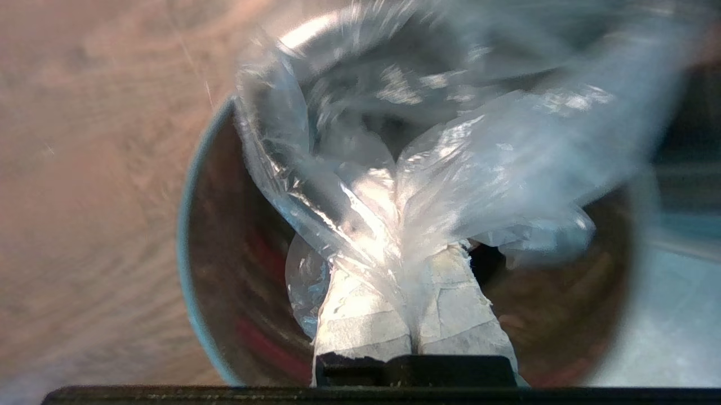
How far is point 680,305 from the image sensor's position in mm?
433

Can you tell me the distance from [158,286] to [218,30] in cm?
34.5

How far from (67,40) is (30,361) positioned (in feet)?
1.49

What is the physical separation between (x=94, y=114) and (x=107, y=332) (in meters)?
0.30

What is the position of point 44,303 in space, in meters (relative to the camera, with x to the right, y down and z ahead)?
(-0.447, 0.138, 0.508)

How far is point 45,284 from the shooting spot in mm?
505

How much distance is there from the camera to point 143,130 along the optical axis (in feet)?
1.56

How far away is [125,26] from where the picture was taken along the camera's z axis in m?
0.47

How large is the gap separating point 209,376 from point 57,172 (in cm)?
34.6

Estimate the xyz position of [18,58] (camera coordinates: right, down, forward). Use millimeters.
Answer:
(-458, -197, 482)

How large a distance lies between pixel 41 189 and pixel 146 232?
161mm

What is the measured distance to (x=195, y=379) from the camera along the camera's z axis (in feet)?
1.62

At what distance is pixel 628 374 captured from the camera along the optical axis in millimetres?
444

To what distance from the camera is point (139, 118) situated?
474mm

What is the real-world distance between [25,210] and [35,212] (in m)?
0.01

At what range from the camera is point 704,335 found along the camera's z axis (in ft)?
1.42

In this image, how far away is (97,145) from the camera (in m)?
0.48

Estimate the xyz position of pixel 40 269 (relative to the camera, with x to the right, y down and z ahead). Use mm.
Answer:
(-449, 89, 504)
